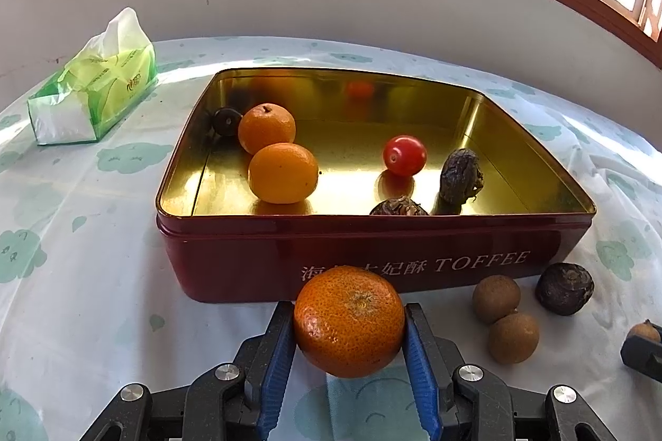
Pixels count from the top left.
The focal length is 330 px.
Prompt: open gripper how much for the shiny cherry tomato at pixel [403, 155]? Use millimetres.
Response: I'd say 30mm.

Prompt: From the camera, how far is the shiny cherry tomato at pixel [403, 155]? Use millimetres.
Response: The shiny cherry tomato at pixel [403, 155] sits about 214mm away.

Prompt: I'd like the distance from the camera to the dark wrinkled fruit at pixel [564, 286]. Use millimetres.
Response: Roughly 150mm from the viewpoint.

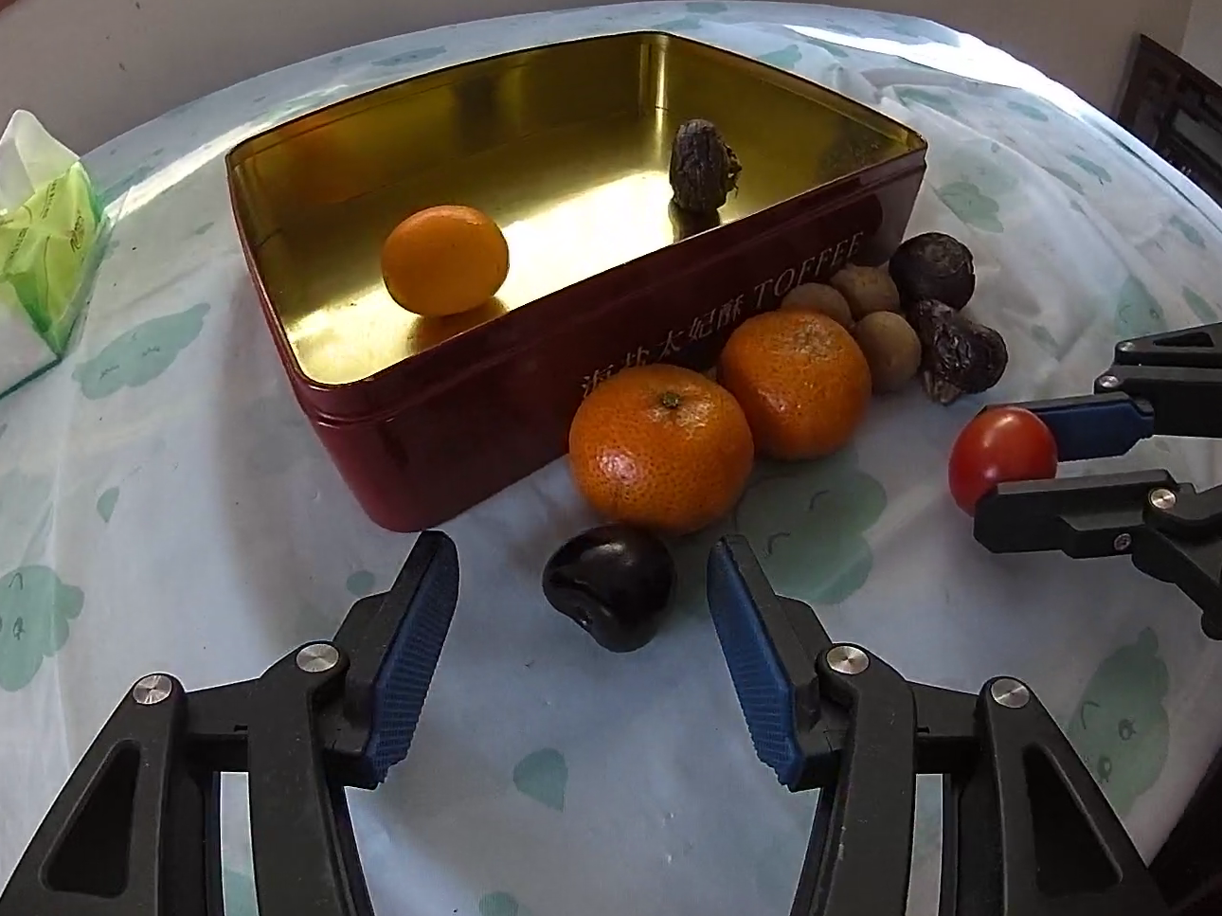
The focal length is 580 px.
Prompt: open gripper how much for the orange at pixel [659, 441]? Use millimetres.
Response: I'd say 41mm.

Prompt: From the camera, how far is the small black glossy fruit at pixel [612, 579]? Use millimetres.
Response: The small black glossy fruit at pixel [612, 579] sits about 110mm away.

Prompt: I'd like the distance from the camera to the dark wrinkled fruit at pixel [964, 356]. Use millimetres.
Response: Roughly 144mm from the viewpoint.

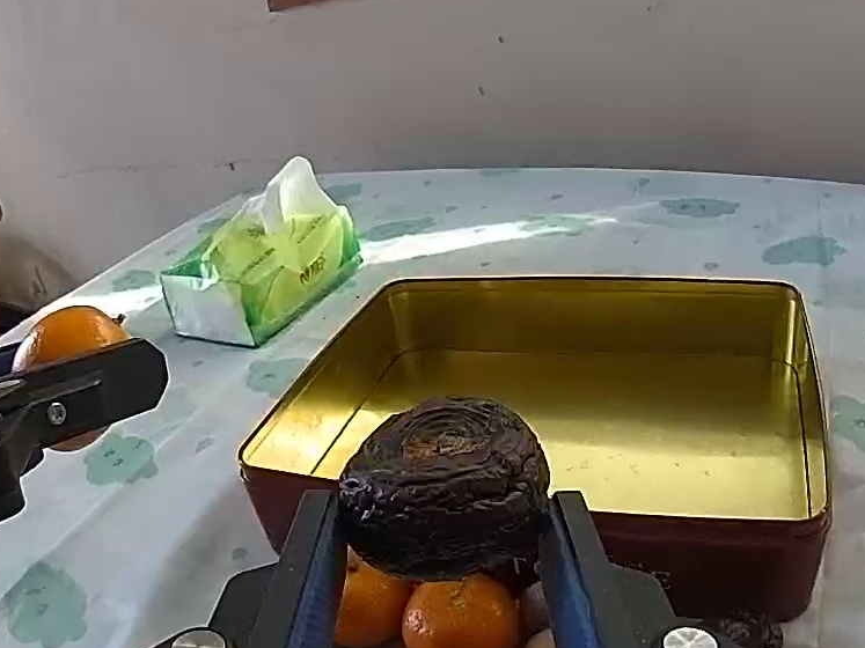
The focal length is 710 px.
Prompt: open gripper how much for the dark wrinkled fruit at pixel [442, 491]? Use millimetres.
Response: I'd say 34mm.

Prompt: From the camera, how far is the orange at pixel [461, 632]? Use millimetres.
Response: The orange at pixel [461, 632] sits about 222mm away.

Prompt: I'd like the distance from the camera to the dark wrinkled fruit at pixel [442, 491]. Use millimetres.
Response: Roughly 111mm from the viewpoint.

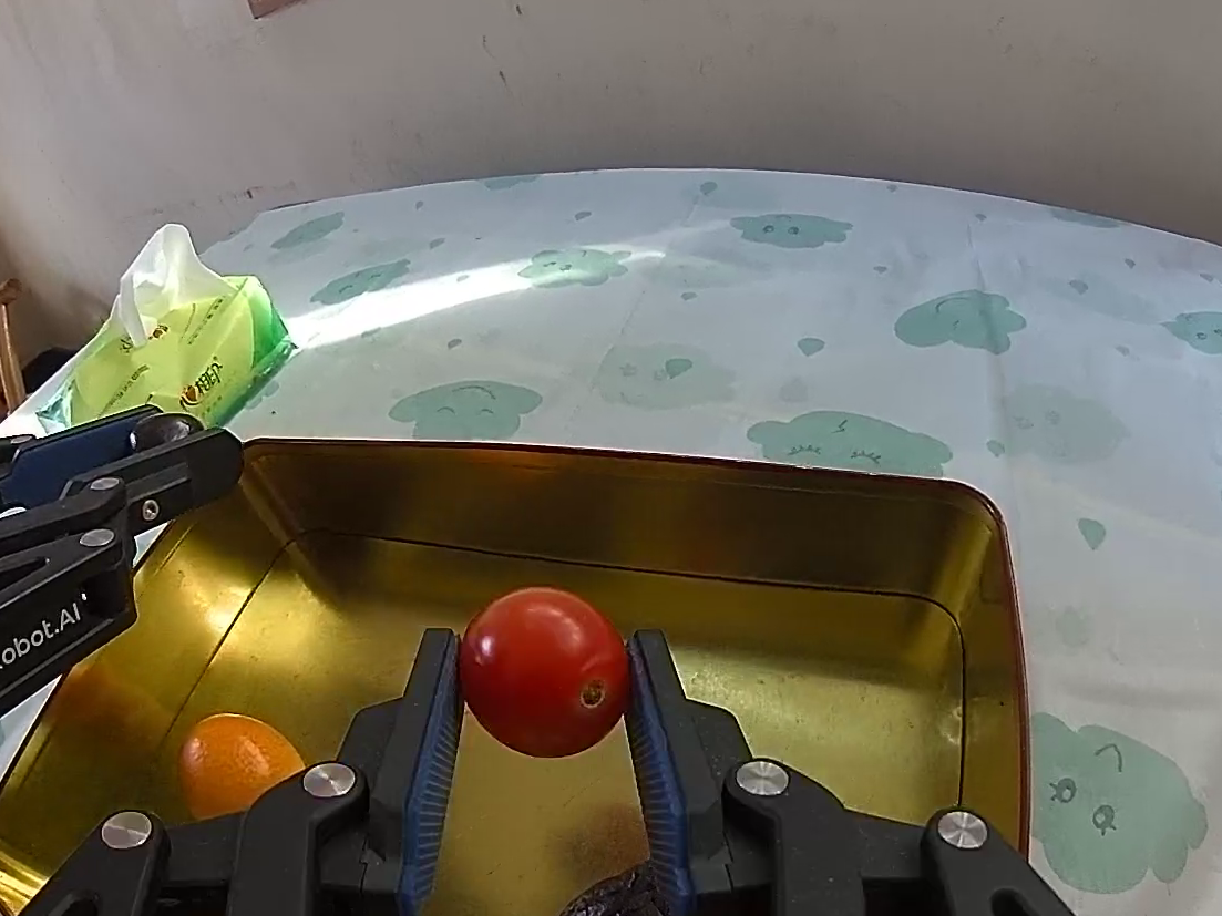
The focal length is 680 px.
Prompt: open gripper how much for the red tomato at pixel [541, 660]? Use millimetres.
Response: I'd say 28mm.

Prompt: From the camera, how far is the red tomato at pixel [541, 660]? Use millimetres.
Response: The red tomato at pixel [541, 660] sits about 103mm away.

